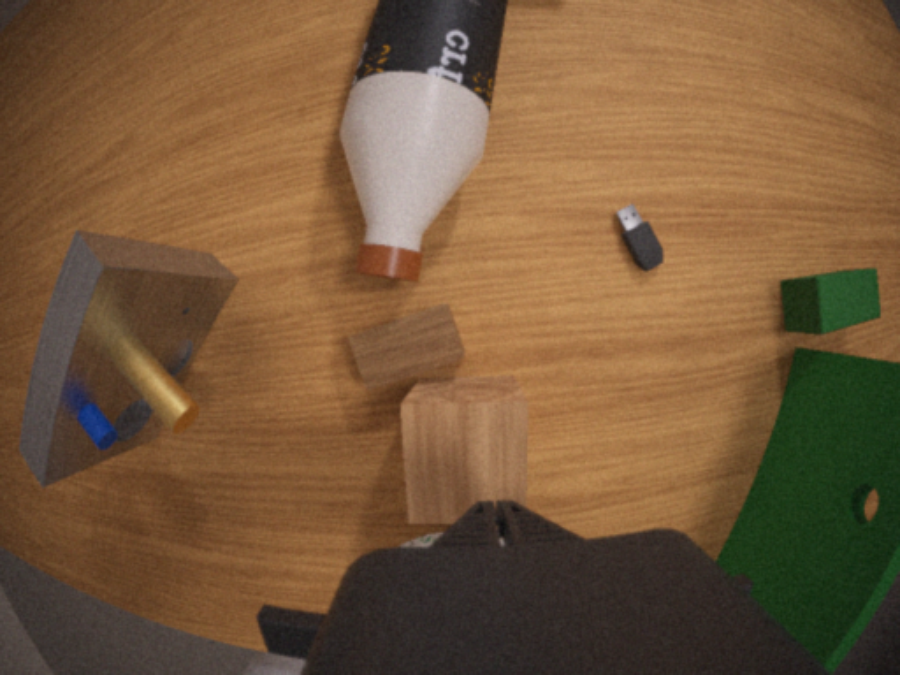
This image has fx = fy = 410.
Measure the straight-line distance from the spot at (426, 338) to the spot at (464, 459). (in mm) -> 63
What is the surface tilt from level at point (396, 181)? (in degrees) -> 28
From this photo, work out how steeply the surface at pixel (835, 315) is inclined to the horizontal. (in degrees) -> 0
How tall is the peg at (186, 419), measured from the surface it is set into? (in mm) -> 53
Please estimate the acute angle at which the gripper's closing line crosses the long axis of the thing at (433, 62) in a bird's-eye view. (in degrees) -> 80
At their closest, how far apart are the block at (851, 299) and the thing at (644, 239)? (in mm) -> 96
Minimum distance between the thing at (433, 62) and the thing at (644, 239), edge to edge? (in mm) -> 80
